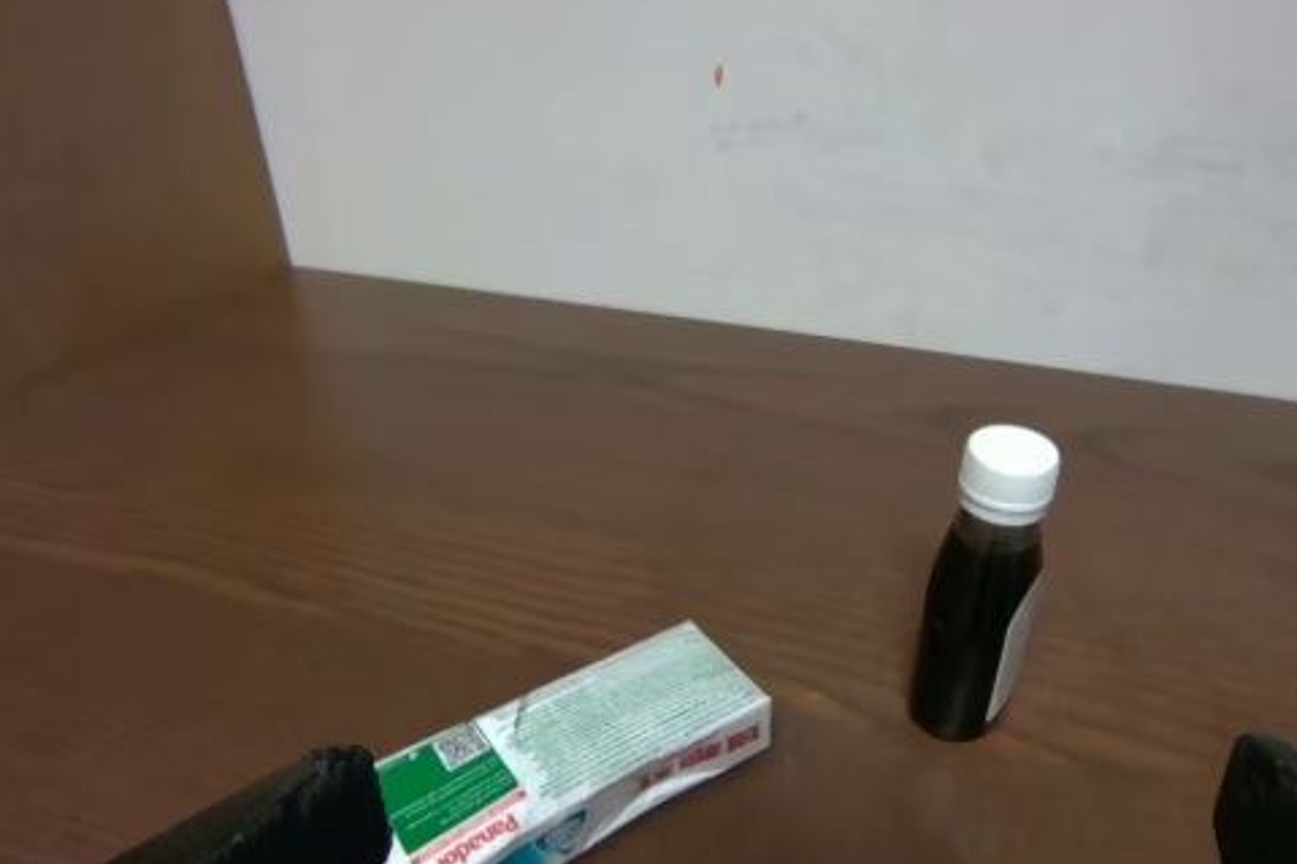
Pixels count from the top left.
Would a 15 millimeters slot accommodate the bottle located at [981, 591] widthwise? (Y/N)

N

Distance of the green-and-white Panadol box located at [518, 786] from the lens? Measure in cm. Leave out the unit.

25.5

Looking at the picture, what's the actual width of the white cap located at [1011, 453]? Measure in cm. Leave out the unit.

2.9

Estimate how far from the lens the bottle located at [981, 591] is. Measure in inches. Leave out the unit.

11.3

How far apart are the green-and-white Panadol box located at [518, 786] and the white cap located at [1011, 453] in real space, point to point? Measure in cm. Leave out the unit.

17.8

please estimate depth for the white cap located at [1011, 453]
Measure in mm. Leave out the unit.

272

